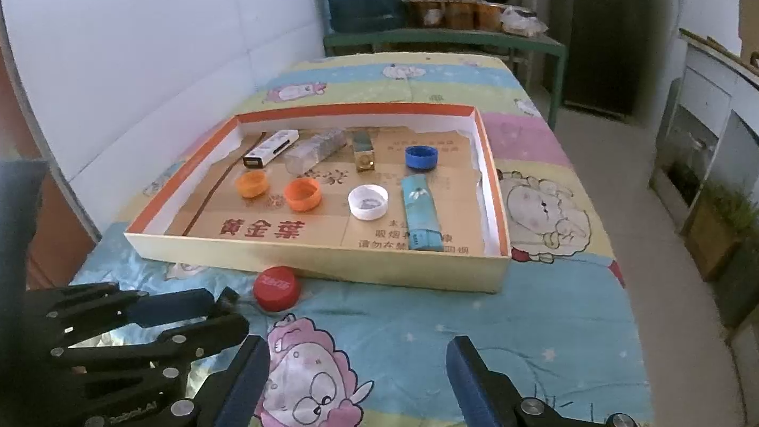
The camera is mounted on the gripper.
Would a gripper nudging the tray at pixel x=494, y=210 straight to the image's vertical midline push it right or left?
left

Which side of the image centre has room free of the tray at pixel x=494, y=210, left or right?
left

